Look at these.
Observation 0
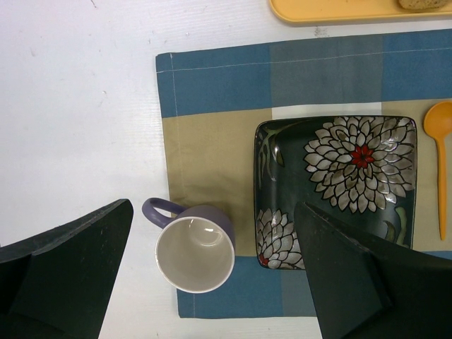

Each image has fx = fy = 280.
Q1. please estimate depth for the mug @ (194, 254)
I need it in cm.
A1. 34.6 centimeters

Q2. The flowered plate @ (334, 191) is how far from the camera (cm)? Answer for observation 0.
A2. 35.1 centimeters

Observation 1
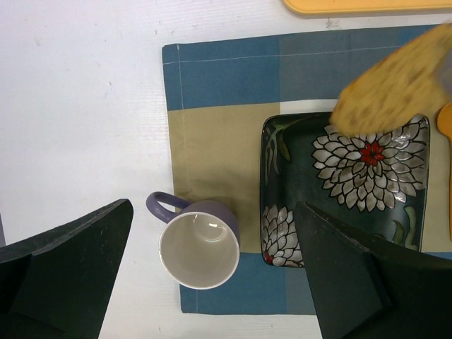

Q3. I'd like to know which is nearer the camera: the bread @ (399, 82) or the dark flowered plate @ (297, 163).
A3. the bread

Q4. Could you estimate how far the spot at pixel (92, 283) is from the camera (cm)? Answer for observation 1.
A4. 10.7 centimeters

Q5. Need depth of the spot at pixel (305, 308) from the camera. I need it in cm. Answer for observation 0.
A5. 38.0 centimeters

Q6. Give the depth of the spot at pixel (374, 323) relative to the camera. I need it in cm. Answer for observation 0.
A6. 7.3 centimeters

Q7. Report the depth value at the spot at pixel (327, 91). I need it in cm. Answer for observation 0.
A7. 34.3 centimeters

